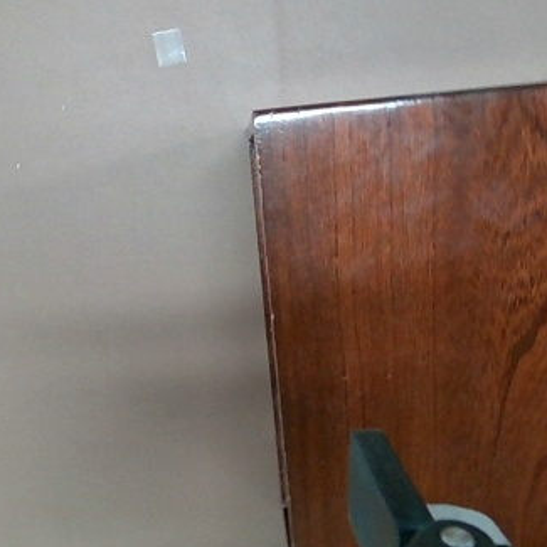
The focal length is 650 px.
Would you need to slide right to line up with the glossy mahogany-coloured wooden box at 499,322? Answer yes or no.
yes

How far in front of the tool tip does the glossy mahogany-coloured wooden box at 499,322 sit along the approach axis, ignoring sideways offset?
That'd be 7.4 inches.

